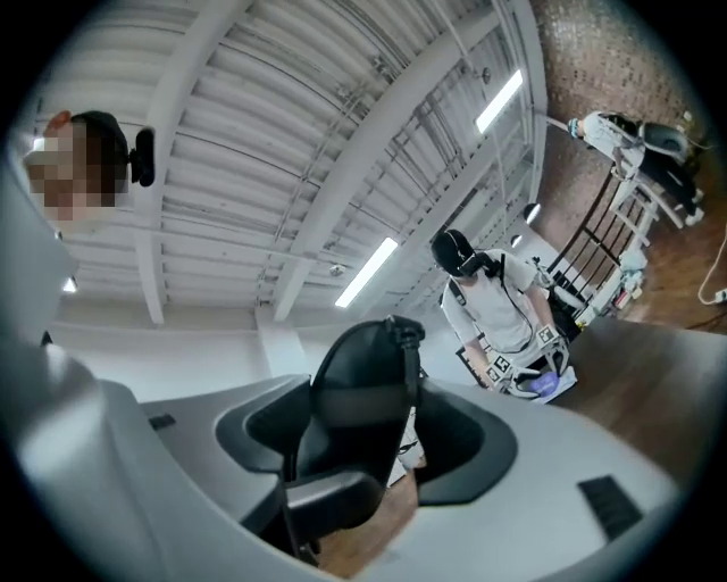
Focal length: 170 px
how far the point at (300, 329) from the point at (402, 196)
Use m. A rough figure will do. 2.7 m
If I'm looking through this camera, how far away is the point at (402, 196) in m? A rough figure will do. 2.3 m
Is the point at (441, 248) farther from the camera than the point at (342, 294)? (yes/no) No
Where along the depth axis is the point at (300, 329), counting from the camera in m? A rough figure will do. 2.8 m
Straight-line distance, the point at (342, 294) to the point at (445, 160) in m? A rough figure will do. 2.6 m
